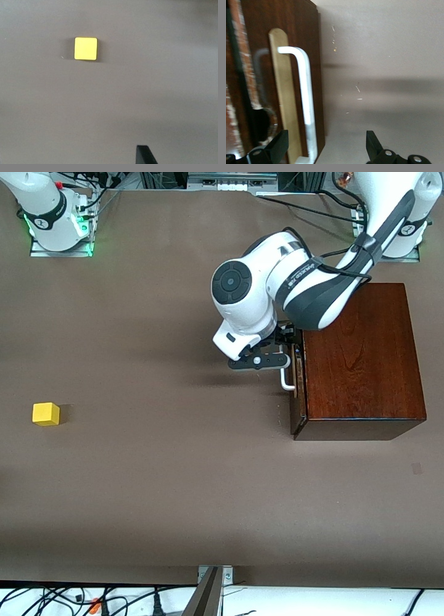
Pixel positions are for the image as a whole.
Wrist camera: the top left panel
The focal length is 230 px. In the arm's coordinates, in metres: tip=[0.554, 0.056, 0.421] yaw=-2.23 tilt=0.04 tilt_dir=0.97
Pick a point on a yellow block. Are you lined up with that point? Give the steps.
Yellow block: pixel (85, 48)
Spot straight below the gripper: (86, 69)
Gap right in the picture ~ 0.000 m
Gap up in the picture ~ 0.056 m
Picture right, in the arm's axes = (cos(yaw), sin(yaw)) = (cos(-2.23), sin(-2.23)) = (-0.612, -0.790)
Picture up, in the arm's axes = (-sin(yaw), cos(yaw)) = (0.790, -0.612)
Move = gap right * picture right + gap up * picture up = 0.000 * (-0.612, -0.790) + 0.056 * (0.790, -0.612) = (0.044, -0.034) m
New position = tip + move = (0.554, 0.056) + (0.044, -0.034) = (0.598, 0.022) m
Length of the move = sqrt(0.044**2 + (-0.034)**2) = 0.056 m
Lined up (within 0.02 m)? 0.056 >= 0.02, so no
